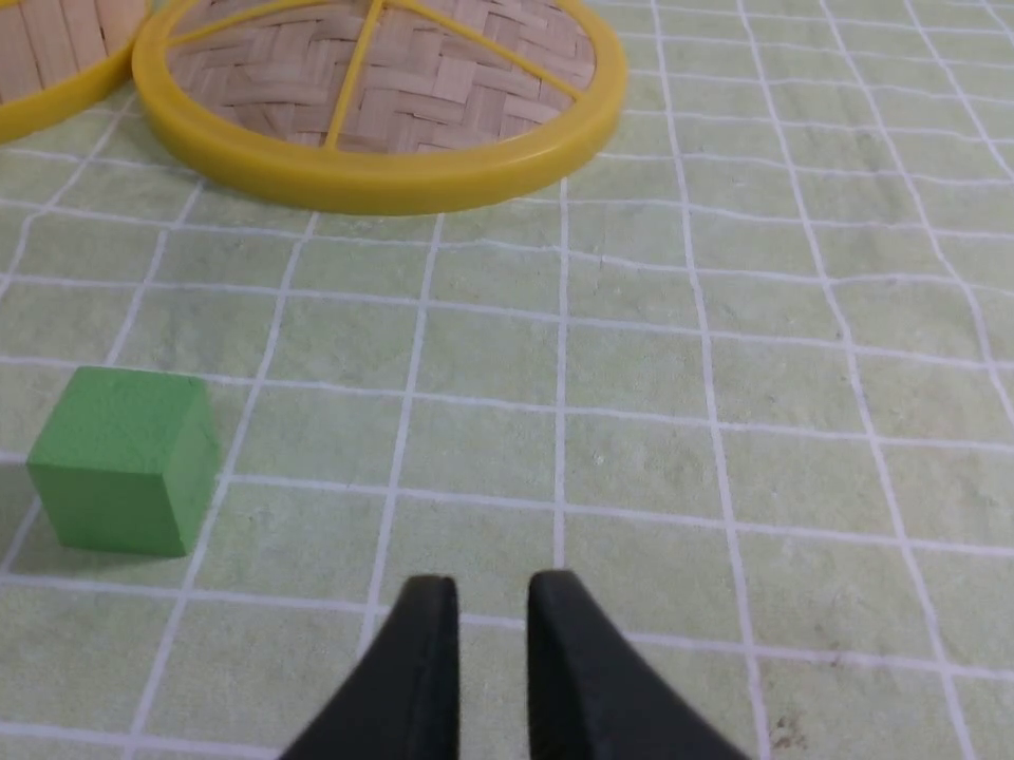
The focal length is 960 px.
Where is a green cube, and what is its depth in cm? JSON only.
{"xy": [125, 457], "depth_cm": 23.4}
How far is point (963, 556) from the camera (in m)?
0.266
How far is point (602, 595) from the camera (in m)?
0.253
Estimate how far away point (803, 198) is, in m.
0.395
